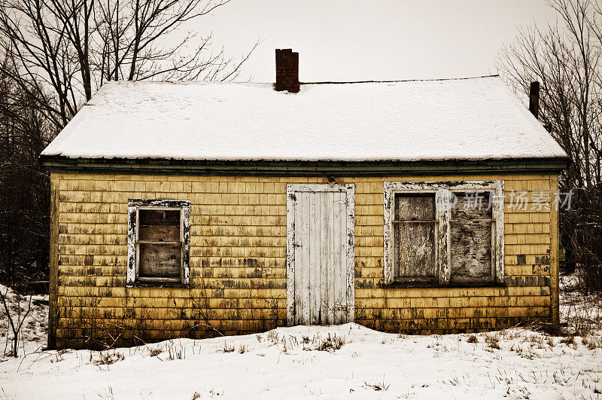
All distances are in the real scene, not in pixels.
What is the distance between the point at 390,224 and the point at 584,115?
1395 cm

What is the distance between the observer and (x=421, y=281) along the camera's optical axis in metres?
7.14

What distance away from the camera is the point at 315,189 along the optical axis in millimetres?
7184

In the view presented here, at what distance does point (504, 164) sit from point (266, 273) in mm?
4339

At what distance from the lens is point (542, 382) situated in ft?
15.4

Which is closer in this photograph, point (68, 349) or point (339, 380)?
point (339, 380)

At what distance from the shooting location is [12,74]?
1242 centimetres

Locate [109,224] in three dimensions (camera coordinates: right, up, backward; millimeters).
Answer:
(-3194, -414, -7066)

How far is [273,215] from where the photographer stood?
23.5 ft

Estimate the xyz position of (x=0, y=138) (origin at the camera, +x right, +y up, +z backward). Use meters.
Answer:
(-8.02, 1.65, -11.30)

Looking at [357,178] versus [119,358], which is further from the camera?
[357,178]

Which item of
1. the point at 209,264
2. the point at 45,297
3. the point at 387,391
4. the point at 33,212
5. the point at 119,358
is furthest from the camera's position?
the point at 33,212

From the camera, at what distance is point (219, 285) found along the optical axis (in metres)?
7.11

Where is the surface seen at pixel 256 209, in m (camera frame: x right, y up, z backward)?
(-0.76, -0.15, -7.17)

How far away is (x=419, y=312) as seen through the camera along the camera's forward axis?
713cm

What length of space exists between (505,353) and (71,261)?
680 cm

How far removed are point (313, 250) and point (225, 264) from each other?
4.92ft

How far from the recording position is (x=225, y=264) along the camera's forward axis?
23.4 ft

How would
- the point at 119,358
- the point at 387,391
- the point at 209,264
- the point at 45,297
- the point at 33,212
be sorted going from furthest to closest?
the point at 33,212, the point at 45,297, the point at 209,264, the point at 119,358, the point at 387,391

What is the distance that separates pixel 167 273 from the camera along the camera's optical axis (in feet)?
23.8

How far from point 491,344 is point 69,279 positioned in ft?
21.9

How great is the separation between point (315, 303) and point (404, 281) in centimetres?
154

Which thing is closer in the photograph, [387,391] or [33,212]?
[387,391]
